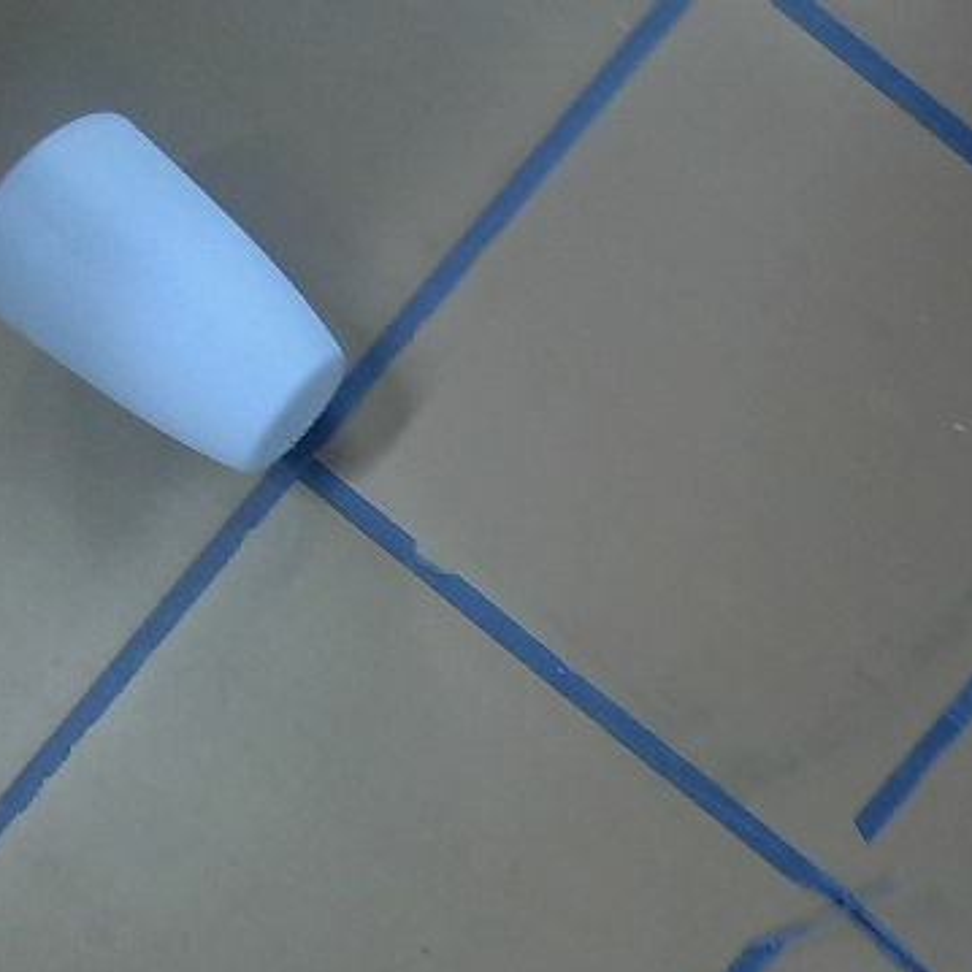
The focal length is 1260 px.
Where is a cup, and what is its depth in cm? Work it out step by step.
Position in the image: (104, 255)
Edge pixels: (86, 380), (228, 220)
Apparent size = √((228 − 86)² + (380 − 220)²) = 214 px
Actual size ≈ 6.9 cm
Depth = focal length × actual size / apparent size = 1260 × 6.9 / 214 = 40.6 cm
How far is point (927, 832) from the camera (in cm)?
45.0
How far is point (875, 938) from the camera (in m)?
0.451
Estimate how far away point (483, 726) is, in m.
0.456
